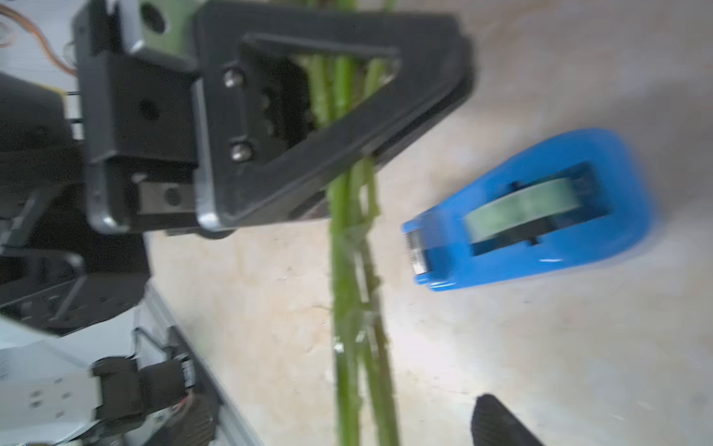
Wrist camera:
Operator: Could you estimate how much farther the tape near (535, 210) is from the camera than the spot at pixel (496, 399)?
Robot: 61 mm
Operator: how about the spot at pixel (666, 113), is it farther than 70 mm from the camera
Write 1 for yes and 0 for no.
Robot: 1
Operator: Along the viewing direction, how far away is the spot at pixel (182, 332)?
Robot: 549 mm
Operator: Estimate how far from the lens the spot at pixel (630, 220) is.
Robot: 140 mm
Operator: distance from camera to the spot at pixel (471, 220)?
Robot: 171 mm
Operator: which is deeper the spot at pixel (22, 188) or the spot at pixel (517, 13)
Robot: The spot at pixel (517, 13)
